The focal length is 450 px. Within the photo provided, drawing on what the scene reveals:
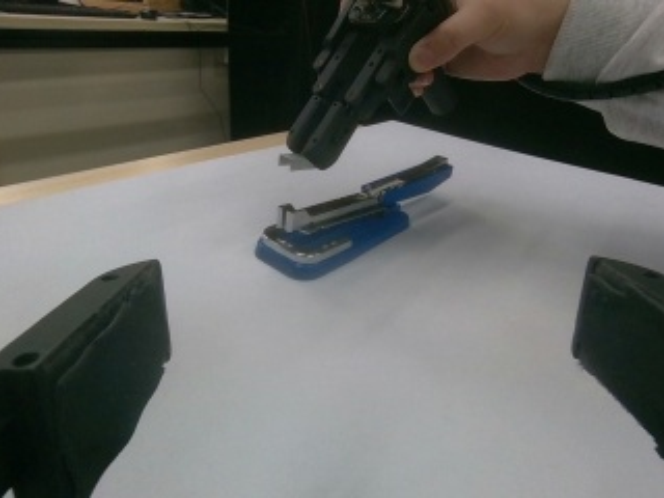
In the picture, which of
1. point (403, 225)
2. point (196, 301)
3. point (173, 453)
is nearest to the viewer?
point (173, 453)

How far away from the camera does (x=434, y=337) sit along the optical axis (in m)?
0.263

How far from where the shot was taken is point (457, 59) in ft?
1.082

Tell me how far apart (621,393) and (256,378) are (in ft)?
0.559

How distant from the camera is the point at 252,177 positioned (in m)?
0.454

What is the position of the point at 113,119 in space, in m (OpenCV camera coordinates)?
(-0.751, -0.444, 1.528)

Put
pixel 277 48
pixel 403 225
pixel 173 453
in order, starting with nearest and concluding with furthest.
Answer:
pixel 173 453 → pixel 403 225 → pixel 277 48

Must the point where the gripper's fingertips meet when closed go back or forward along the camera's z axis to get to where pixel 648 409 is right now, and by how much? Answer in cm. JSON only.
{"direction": "back", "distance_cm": 3.8}

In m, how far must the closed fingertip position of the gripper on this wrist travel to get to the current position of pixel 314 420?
0.114

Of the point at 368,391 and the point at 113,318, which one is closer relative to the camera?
the point at 113,318

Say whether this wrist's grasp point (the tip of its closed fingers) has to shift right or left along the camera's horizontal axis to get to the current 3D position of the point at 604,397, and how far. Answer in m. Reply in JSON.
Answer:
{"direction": "right", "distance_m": 0.132}

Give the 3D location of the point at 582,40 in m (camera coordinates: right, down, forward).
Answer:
(0.165, -0.138, 0.298)

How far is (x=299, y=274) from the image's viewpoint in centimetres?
30.2

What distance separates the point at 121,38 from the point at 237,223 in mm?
1405

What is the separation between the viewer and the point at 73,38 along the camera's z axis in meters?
1.350

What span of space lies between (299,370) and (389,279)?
0.109m

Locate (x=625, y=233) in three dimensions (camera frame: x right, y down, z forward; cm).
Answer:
(27.5, -1.4, 42.3)

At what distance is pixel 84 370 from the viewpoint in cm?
6.3

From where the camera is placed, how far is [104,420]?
0.221ft

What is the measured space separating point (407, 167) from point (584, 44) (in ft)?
0.821

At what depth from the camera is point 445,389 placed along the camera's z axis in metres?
0.227

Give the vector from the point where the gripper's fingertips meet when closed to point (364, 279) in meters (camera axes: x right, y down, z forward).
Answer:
(0.014, 0.013, 0.197)

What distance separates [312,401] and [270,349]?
4.1 cm

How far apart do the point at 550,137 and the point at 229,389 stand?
0.634 m

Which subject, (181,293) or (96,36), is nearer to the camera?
(181,293)

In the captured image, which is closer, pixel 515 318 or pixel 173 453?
pixel 173 453

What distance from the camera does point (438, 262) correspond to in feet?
1.115
